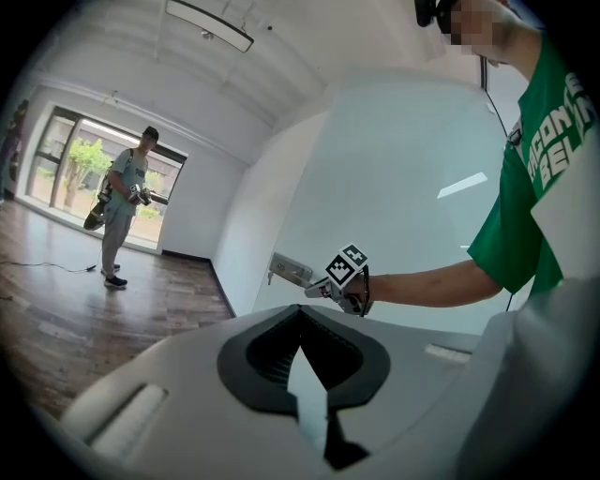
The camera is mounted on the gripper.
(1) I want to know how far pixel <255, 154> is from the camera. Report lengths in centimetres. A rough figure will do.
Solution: 260 cm
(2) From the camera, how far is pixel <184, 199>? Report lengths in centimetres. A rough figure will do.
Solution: 212 cm
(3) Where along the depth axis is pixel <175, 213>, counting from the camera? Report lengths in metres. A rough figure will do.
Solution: 2.08 m
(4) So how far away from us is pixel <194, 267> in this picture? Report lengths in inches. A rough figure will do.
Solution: 86 in
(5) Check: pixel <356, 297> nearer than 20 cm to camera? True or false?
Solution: false
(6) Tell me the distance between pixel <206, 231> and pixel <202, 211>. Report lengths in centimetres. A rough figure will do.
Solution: 39 cm
